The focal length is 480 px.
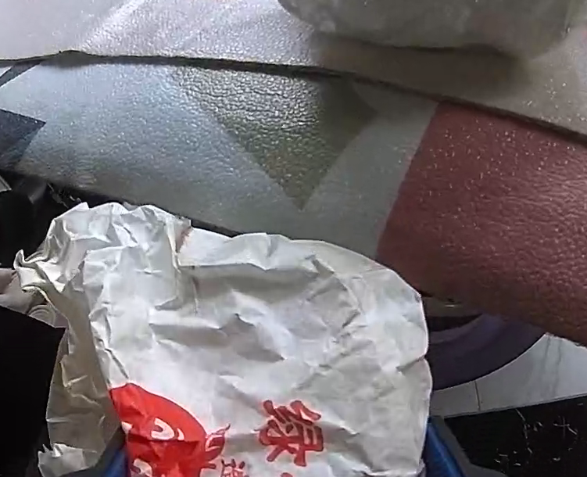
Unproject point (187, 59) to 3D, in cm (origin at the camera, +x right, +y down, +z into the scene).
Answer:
(-4.2, -7.4, 18.4)

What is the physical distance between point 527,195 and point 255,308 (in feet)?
0.26

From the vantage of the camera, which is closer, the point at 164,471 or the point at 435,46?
the point at 164,471

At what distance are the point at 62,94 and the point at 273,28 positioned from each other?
0.10 meters

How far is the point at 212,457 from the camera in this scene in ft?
0.31

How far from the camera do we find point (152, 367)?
105mm

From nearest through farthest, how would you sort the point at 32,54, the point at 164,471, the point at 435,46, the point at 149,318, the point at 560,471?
the point at 164,471, the point at 149,318, the point at 435,46, the point at 32,54, the point at 560,471

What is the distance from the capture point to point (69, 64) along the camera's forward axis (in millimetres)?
208

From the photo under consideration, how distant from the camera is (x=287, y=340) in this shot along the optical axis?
4.19 inches

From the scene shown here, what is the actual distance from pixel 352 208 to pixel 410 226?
0.02m

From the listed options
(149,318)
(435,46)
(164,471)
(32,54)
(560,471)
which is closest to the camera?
(164,471)

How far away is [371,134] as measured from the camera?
143mm

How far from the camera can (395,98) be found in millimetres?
149

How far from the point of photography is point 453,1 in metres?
0.12

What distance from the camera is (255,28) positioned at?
0.19 m

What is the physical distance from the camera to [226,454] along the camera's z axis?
3.70 inches

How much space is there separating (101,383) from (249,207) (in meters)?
0.07

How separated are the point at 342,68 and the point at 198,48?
6.3cm

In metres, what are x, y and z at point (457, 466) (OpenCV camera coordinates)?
(0.035, 0.046, 0.087)

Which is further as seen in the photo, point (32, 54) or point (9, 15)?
point (9, 15)

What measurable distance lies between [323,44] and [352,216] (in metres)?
0.07

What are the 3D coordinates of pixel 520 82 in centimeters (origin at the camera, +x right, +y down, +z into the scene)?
(7.5, -5.5, 14.4)

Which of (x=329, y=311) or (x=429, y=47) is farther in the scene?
(x=429, y=47)
